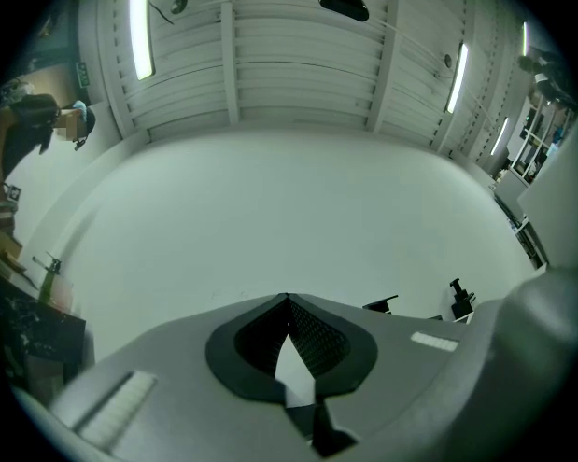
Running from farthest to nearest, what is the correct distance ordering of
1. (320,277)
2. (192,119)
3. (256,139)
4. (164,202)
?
(192,119), (256,139), (164,202), (320,277)

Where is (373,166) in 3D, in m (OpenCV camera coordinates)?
(0.543, -0.413, 0.781)

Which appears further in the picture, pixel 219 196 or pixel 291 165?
pixel 291 165

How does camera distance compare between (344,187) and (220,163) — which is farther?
(220,163)

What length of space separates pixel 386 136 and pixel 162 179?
265.6 cm

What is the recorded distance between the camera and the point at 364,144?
1107 mm

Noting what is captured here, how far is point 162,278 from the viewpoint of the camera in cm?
30.2

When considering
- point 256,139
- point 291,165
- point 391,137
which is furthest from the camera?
point 391,137

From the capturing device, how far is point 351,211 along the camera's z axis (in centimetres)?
49.5

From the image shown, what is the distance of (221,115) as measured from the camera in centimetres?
132.9

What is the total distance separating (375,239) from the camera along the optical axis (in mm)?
419

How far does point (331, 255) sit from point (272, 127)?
57.61 inches

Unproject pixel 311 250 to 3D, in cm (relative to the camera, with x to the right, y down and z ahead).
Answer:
(6.2, 5.5, 38.7)

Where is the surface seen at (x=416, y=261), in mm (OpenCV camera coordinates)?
(420, 104, 366)

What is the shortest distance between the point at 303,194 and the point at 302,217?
128 mm

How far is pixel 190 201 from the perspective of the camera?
1.631ft

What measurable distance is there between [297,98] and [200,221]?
1979mm

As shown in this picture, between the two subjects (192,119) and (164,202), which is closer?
(164,202)

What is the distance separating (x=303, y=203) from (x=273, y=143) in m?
0.690

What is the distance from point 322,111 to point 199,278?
7.440 feet

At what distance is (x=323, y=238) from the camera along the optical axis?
0.414 meters

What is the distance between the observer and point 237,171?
0.644 m

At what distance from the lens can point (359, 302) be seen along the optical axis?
0.982 feet
